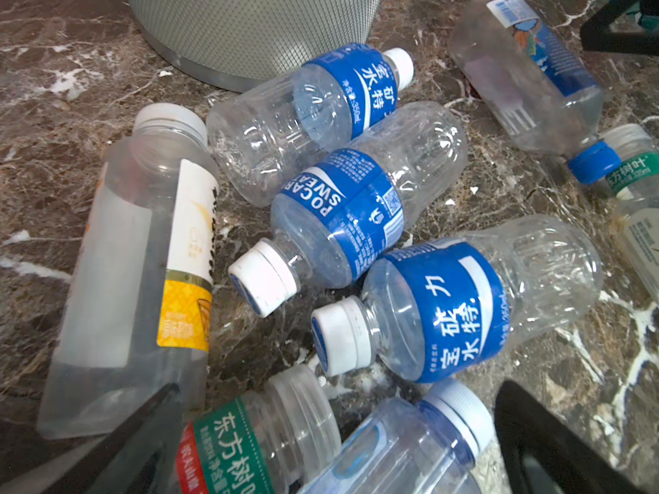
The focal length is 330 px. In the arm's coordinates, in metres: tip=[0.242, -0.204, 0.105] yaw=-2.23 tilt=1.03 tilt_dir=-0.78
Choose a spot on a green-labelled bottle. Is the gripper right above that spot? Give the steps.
Green-labelled bottle: pixel (252, 452)
Where the gripper would land: (309, 409)
Gap right in the image ≈ -0.021 m
Gap up in the image ≈ -0.012 m
Image right, in the arm's axes = (cos(yaw), sin(yaw)) = (cos(-2.23), sin(-2.23)) = (-0.612, -0.790)
Image up, in the arm's axes = (-sin(yaw), cos(yaw)) = (0.790, -0.612)
Move = gap right × image right + gap up × image up = -0.021 × (-0.612, -0.790) + (-0.012) × (0.790, -0.612) = (0.003, 0.024) m
New position = tip + move = (0.242, -0.204) + (0.003, 0.024) = (0.245, -0.180) m
Distance to move = √(0.003² + 0.024²) = 0.024 m
Lined up (within 0.02 m)? 0.024 ≥ 0.02, so no
